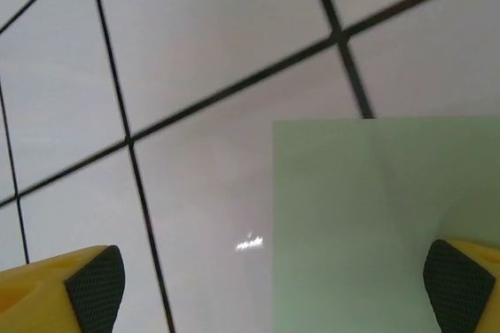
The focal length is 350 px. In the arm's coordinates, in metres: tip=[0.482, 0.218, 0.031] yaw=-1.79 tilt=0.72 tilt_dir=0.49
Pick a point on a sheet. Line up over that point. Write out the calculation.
Sheet: at (387, 218)
Spot straight below the gripper: (307, 244)
Error right in the picture ≈ 0.025 m
Error up in the picture ≈ 0.011 m
Picture right, in the arm's axes = (cos(yaw), sin(yaw)) = (cos(-1.79), sin(-1.79)) = (-0.217, -0.976)
Picture up, in the arm's axes = (-sin(yaw), cos(yaw)) = (0.976, -0.217)
Move = error right × picture right + error up × picture up = 0.025 × (-0.217, -0.976) + 0.011 × (0.976, -0.217) = (0.005, -0.027) m
Target = tip + move = (0.482, 0.218) + (0.005, -0.027) = (0.487, 0.191) m
Distance to move = √(0.005² + (-0.027)²) = 0.027 m
Lined up before the move (within 0.02 m)? 0.027 ≥ 0.02, so no
